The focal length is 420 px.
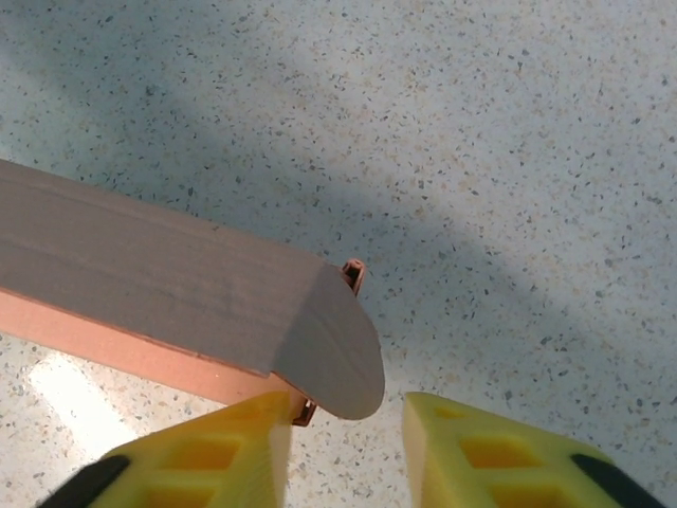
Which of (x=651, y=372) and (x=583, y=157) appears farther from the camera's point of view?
(x=583, y=157)

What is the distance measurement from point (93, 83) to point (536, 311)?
0.280 meters

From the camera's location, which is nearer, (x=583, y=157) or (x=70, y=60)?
(x=583, y=157)

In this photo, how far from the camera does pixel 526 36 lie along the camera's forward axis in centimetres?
24.3

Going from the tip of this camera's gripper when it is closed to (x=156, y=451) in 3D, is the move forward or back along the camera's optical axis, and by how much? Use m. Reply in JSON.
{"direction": "back", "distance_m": 0.027}

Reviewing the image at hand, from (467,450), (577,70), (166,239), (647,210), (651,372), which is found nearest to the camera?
(467,450)

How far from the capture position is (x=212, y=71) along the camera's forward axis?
0.245 m

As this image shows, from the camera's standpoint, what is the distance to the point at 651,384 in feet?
0.618

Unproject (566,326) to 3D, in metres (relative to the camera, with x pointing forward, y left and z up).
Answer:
(0.197, -0.108, -0.033)

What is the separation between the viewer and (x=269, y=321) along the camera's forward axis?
0.089m

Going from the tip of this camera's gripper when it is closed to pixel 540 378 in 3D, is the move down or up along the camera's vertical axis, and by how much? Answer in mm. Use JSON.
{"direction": "down", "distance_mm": 21}

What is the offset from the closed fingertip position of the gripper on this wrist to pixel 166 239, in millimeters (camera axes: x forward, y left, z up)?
(4, 42, 39)

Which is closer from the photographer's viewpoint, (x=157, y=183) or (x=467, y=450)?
(x=467, y=450)

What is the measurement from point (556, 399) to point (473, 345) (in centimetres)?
4.4

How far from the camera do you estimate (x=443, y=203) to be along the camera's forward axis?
216 mm

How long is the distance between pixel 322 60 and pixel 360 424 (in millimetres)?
202

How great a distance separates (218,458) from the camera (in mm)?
73

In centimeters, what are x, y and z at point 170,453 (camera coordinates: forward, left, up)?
(6.7, 2.7, -3.2)

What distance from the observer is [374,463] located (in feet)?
0.604

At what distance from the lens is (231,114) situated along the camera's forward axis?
23.6cm

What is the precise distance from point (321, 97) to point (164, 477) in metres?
0.217

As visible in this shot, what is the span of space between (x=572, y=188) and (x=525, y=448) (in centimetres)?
18.8

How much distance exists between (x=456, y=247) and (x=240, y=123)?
13.8cm

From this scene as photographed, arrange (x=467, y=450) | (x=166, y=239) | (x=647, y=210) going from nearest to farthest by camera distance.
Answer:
(x=467, y=450) → (x=166, y=239) → (x=647, y=210)

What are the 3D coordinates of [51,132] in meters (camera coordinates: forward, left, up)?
(0.238, 0.168, 0.073)

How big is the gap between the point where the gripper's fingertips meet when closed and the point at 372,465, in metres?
0.108

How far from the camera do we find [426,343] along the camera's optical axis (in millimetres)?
197
